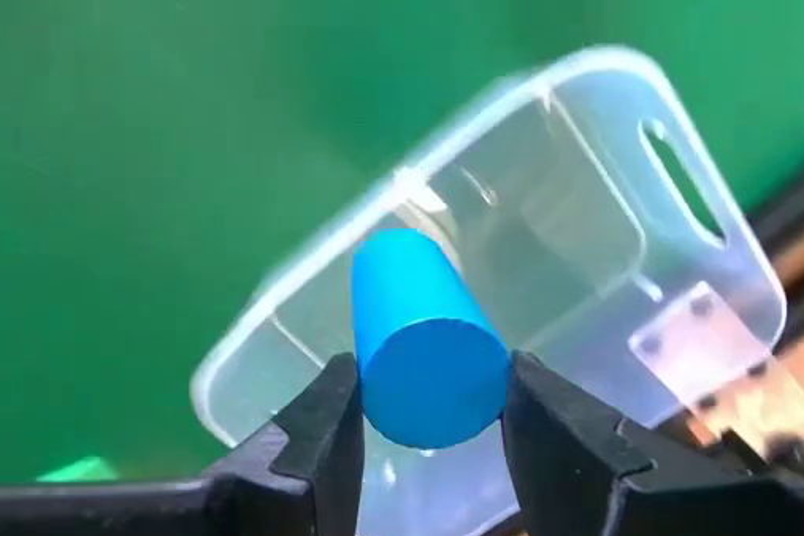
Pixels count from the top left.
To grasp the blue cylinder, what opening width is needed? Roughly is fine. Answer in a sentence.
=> From the image, the width of the blue cylinder is estimated at 27 mm.
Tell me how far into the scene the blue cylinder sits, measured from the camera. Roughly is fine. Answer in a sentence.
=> The image puts the blue cylinder at a depth of 96 mm.
